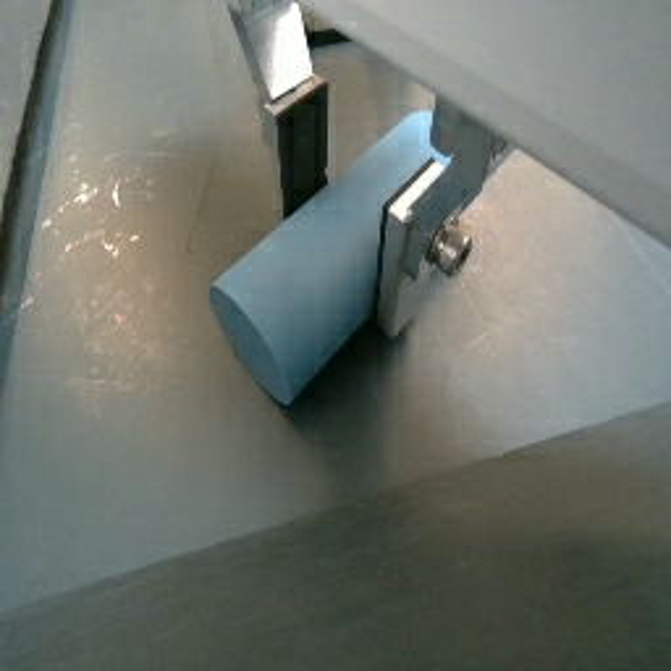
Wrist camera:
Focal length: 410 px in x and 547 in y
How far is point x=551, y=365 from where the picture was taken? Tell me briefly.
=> Approximately 5.5 inches.
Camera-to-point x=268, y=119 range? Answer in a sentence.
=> It's about 5.0 inches away.
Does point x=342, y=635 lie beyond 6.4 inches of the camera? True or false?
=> False
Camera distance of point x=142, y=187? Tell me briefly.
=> 7.3 inches from the camera.
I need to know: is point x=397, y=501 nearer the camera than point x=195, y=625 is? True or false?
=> False
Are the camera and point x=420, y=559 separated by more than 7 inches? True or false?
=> False
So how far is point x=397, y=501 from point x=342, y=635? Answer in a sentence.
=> It comes to 1.6 inches.
